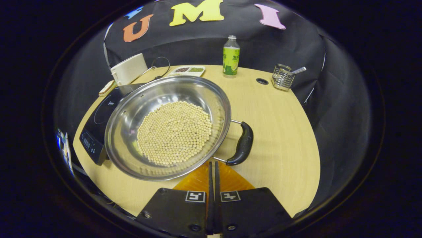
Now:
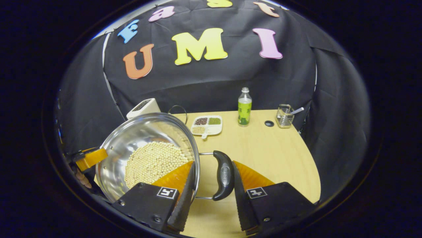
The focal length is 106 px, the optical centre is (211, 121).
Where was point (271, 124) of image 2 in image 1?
[265, 83]
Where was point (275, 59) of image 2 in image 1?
[277, 28]
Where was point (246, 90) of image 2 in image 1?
[233, 37]
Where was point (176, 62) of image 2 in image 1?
[170, 24]
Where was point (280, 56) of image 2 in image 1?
[283, 27]
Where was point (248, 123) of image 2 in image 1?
[235, 74]
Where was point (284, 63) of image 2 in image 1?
[288, 36]
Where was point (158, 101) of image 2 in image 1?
[146, 57]
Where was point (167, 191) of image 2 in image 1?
on the gripper
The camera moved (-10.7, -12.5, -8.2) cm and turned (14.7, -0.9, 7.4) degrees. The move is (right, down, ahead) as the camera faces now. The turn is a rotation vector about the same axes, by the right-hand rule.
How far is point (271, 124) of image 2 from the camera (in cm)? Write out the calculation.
Same point in image 1: (265, 83)
Lens distortion: too large to triangulate
Estimated depth ~ 50.0 cm
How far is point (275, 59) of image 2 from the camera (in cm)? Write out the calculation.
Same point in image 1: (277, 28)
Lens distortion: too large to triangulate
Estimated depth ~ 50.0 cm
